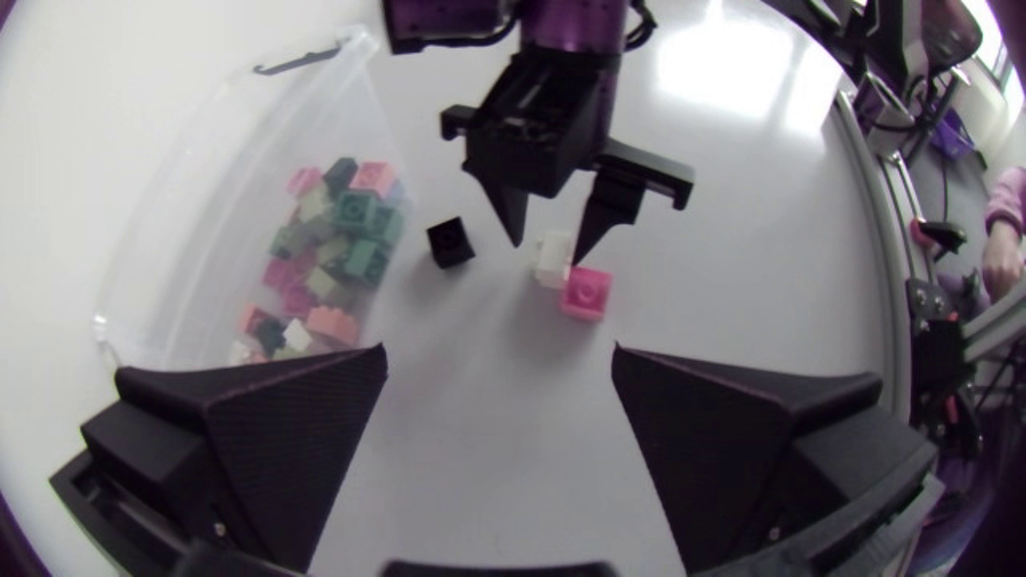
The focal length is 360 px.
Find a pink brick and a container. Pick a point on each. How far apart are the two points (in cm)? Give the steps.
Pink brick: pixel (589, 282), depth ≈ 25.1 cm
Container: pixel (247, 274), depth ≈ 15.6 cm
Offset in the image plane ≈ 19.4 cm
Depth offset = 25.1 − 15.6 = 9.5 cm
Straight-line distance = √(offset in the image plane² + depth offset²) = √(19.4² + 9.5²) = 21.6 cm
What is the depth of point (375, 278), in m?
0.300
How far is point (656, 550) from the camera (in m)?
0.172
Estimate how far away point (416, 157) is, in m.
0.375
